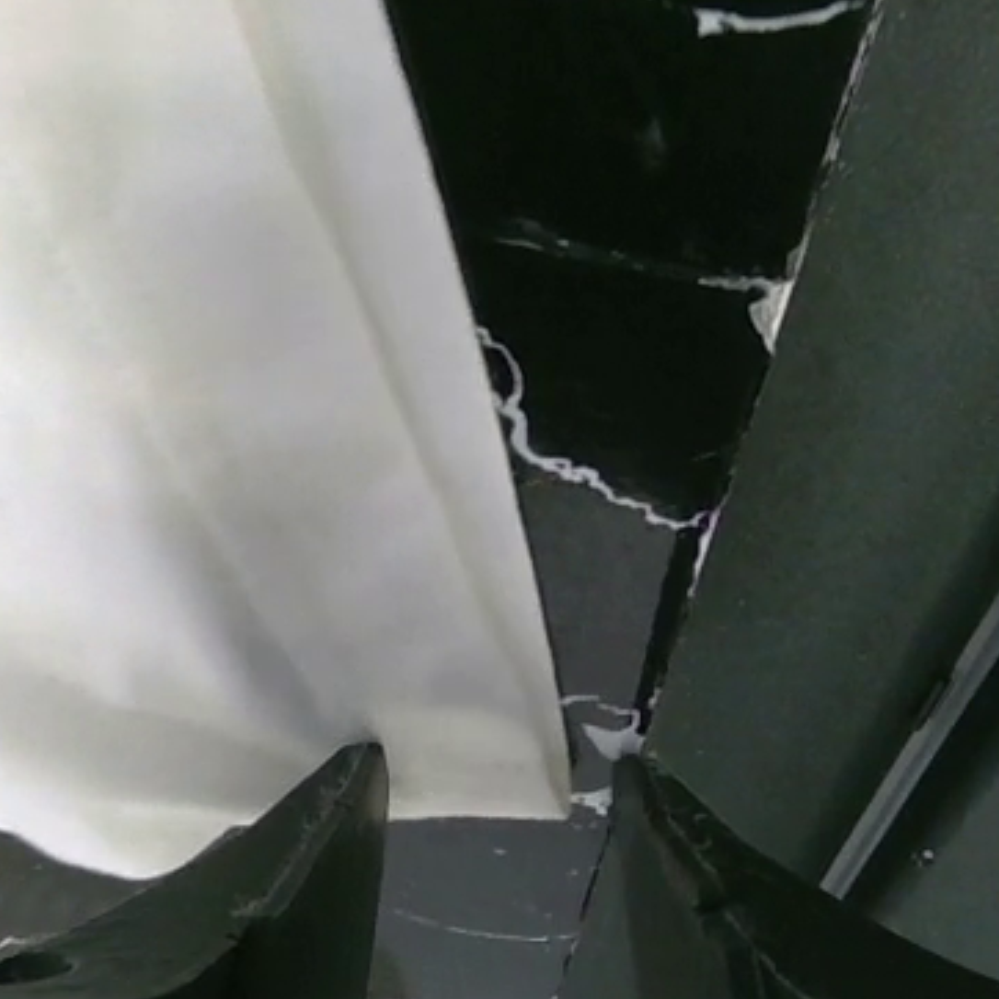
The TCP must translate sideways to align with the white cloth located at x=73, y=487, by 4.6 cm to the left.
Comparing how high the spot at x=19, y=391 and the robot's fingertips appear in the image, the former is higher.
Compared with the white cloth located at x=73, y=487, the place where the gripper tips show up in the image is lower.
